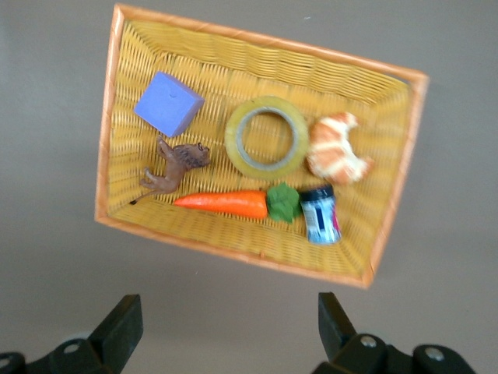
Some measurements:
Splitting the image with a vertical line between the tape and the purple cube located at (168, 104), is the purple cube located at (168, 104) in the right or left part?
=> Left
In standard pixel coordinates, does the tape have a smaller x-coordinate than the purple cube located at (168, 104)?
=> No
